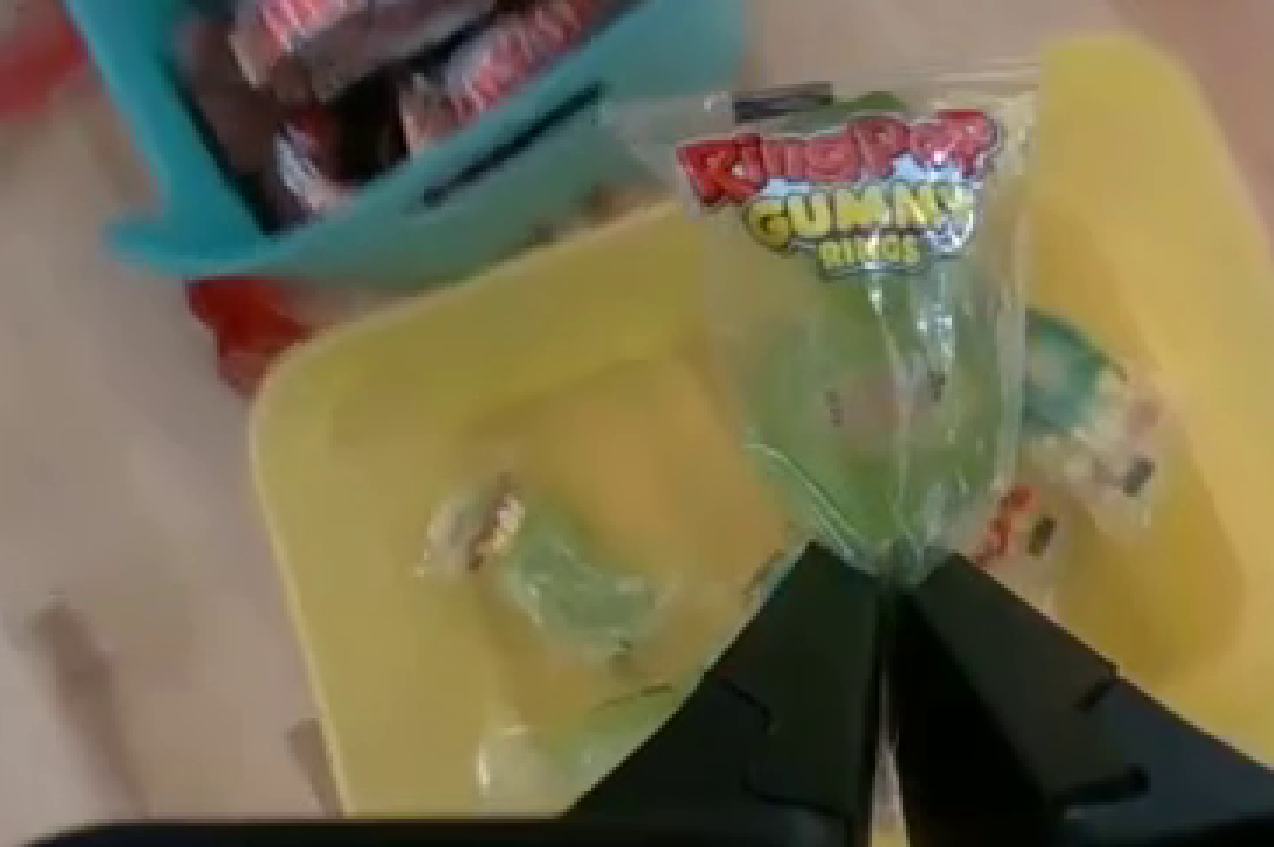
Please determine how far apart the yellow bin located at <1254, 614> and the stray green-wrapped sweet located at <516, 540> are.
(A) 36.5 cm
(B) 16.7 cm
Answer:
B
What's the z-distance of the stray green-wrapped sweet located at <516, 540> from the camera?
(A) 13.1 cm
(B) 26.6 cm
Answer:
B
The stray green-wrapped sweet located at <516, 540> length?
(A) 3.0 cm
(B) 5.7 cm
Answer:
B
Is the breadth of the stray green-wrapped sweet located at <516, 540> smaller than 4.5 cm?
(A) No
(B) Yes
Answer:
B
